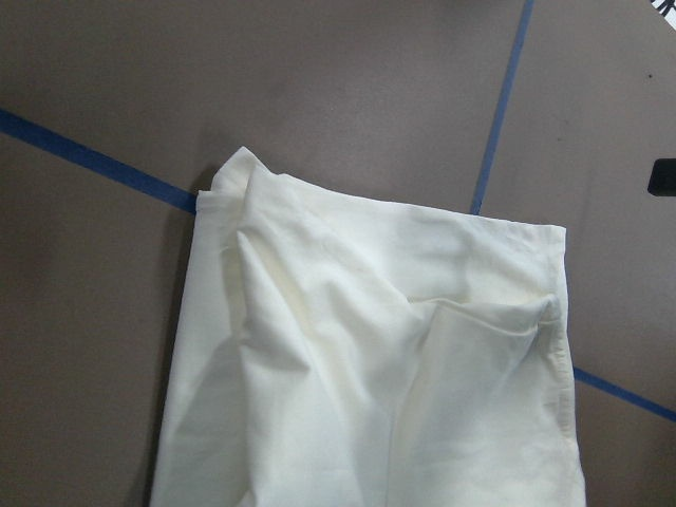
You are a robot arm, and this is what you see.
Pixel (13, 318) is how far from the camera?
22.6 cm.
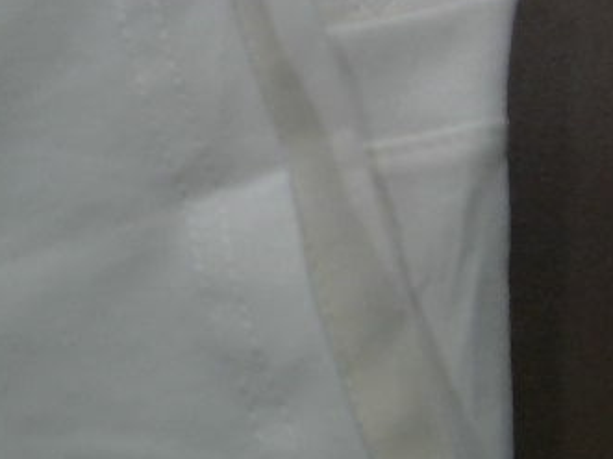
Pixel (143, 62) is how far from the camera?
15.0 cm.
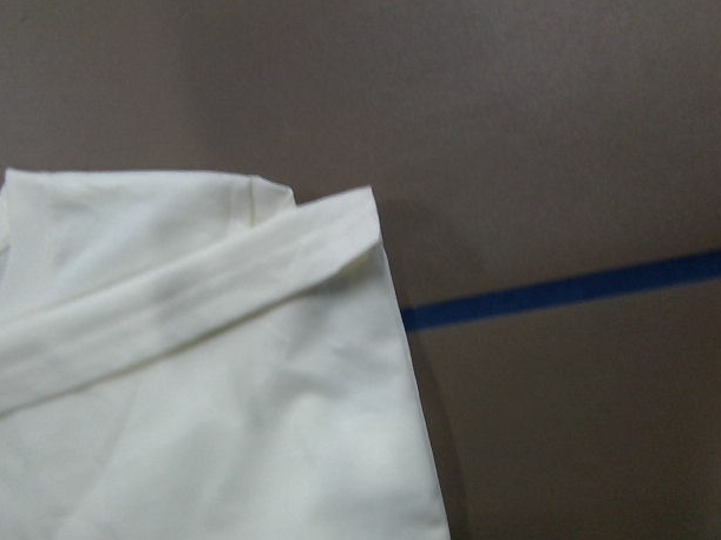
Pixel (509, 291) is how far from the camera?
20.7 cm.
